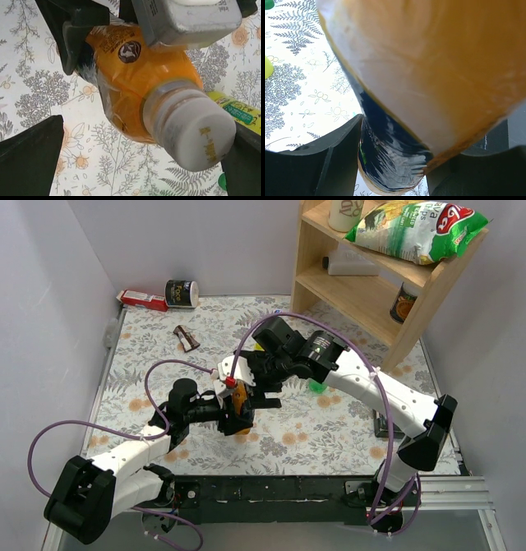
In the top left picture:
the white cap located at 198,133 horizontal side vs hand - right
range to the white cap located at 198,133 - 10.8 cm
